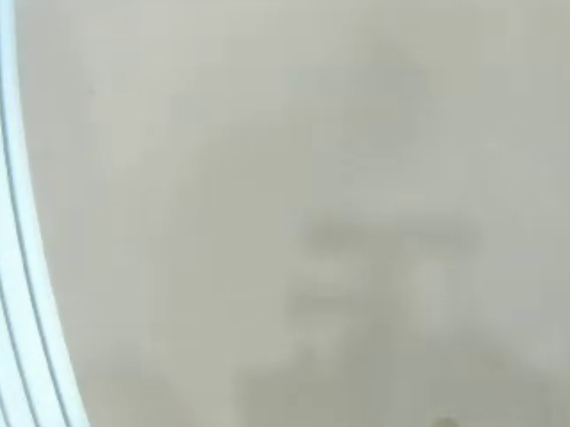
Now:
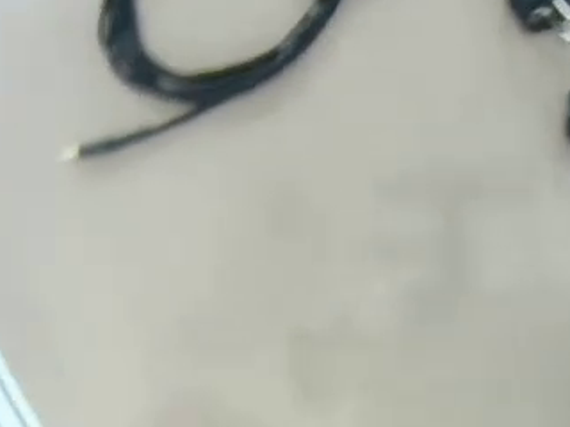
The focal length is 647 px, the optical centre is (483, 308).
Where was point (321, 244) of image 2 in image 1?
[413, 110]
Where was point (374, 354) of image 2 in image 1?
[429, 235]
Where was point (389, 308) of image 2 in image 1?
[459, 194]
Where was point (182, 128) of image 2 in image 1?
out of view
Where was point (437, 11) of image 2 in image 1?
out of view
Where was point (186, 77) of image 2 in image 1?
out of view
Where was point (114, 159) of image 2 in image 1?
out of view
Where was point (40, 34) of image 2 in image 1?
out of view
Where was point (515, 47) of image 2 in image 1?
out of view
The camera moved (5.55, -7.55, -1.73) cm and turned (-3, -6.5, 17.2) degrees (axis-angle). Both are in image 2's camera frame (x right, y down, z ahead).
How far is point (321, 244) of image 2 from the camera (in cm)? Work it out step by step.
Same point in image 1: (413, 110)
Lens distortion: too large to triangulate
Depth by eye ≈ 34.0 cm
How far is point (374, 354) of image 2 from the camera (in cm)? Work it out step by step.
Same point in image 1: (429, 235)
Lens distortion: small
With the camera's turn undone = (429, 235) rotated by (3, 6.5, -17.2) degrees = (477, 210)
Parallax in y = 210 − 354 = -144 px
Pixels from centre = 210 − 308 = -98 px
Depth = (focal length × move down − pixels from centre × move ahead) ÷ parallax = (647 × (-7.55) − (-98) × (-1.73)) ÷ (-144) = (-4884.85 − 169.54) ÷ (-144) = -5054.39 ÷ (-144) = 35.1 cm
